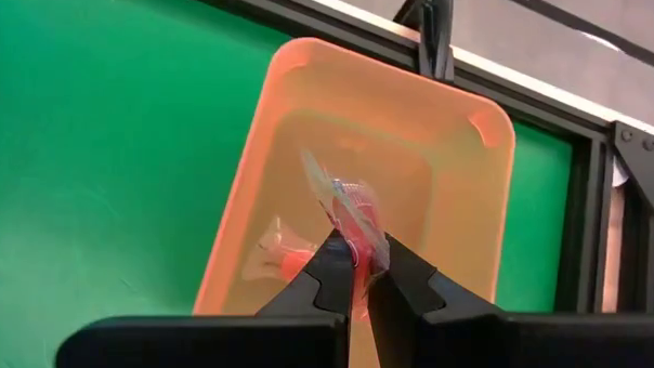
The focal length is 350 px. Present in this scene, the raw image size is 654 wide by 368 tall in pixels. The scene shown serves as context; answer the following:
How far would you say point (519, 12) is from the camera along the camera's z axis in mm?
1385

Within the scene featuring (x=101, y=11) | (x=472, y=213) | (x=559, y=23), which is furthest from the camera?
(x=559, y=23)

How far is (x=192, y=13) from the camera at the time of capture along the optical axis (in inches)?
8.97

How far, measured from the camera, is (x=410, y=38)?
0.241m

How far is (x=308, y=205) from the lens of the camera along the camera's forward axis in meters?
0.216

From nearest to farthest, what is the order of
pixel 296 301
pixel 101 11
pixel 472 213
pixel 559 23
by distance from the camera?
pixel 296 301, pixel 472 213, pixel 101 11, pixel 559 23

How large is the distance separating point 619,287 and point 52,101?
1.275 ft

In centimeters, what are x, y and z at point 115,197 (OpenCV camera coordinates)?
(-11.9, 0.8, 19.8)

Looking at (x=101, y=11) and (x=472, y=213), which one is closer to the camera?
(x=472, y=213)

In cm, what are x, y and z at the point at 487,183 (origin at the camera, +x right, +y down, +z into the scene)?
(8.6, 0.0, 18.8)

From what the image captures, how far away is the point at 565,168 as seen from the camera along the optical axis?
262 mm

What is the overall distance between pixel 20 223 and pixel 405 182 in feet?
0.719

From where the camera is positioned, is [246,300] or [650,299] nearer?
[246,300]

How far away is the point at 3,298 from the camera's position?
0.179m

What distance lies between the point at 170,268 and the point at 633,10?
211.1cm

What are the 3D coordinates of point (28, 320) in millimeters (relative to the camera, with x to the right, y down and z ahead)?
(-152, 70, 179)

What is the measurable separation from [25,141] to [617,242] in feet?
1.275

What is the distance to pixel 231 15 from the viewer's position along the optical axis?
9.17 inches

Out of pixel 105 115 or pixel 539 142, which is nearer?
pixel 105 115

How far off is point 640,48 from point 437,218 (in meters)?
1.887

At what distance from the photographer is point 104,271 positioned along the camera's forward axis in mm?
190

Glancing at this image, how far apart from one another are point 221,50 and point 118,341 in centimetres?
22.4

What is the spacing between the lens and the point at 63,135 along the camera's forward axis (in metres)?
0.199
